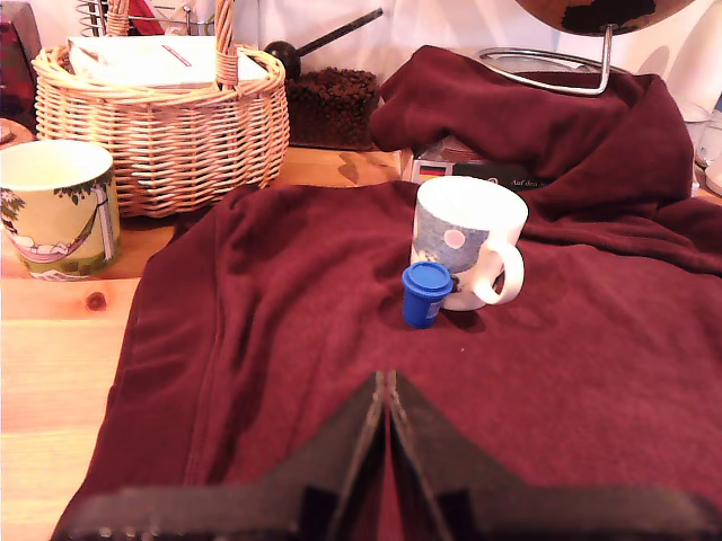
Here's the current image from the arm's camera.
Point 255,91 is 11.1 cm above the work surface.
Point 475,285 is 2.9 cm above the work surface.
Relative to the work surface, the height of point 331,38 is 11.5 cm.
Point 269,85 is 11.2 cm above the work surface.
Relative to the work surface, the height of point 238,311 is 1.9 cm.
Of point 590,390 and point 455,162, point 590,390 is lower.
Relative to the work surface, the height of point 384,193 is 1.7 cm.
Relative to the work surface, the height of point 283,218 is 1.6 cm.
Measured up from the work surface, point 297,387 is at 0.0 cm.
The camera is 25.3 cm above the work surface.
